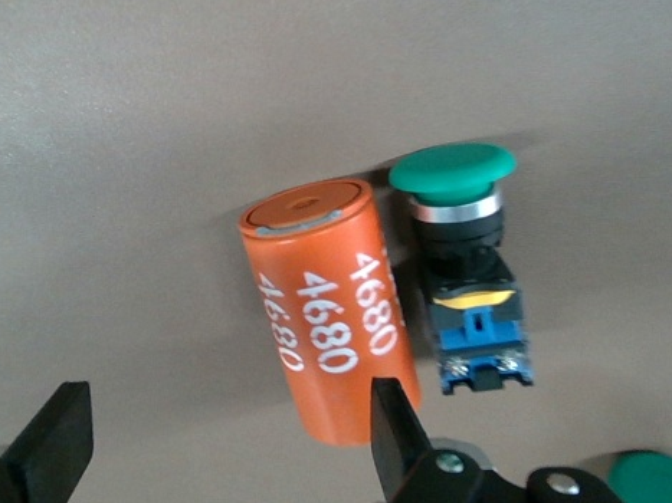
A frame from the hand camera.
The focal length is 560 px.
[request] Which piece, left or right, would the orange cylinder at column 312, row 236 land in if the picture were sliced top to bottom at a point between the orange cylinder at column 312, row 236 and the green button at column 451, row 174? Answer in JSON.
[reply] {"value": "left"}
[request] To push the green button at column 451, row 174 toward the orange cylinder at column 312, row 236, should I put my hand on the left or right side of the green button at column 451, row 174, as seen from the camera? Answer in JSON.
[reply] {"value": "right"}
